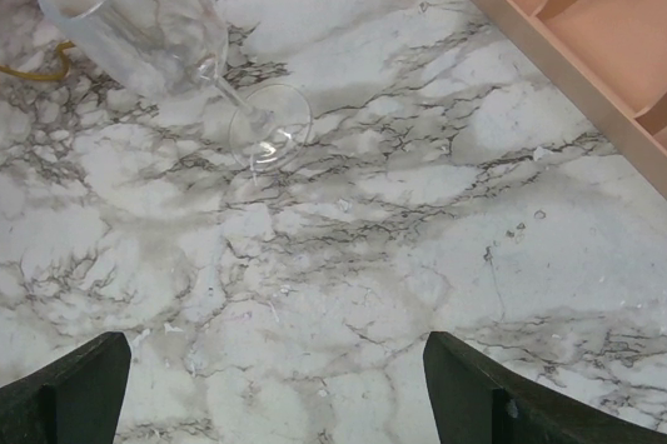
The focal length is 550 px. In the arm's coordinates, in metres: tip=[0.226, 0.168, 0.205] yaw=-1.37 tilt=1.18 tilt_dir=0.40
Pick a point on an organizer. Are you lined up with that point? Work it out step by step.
Organizer: pixel (657, 44)
Spot straight below the gripper: (435, 383)
Gap right in the picture ≈ 0.133 m
Gap up in the picture ≈ 0.165 m
Picture right, in the arm's axes = (cos(yaw), sin(yaw)) = (cos(-1.37), sin(-1.37)) = (0.199, -0.980)
Picture up, in the arm's axes = (-sin(yaw), cos(yaw)) = (0.980, 0.199)
Move = gap right × picture right + gap up × picture up = 0.133 × (0.199, -0.980) + 0.165 × (0.980, 0.199) = (0.188, -0.098) m
Goal = tip + move = (0.226, 0.168) + (0.188, -0.098) = (0.414, 0.070) m
Length of the move = √(0.188² + (-0.098)²) = 0.212 m
Lined up (within 0.02 m)? 0.212 ≥ 0.02, so no
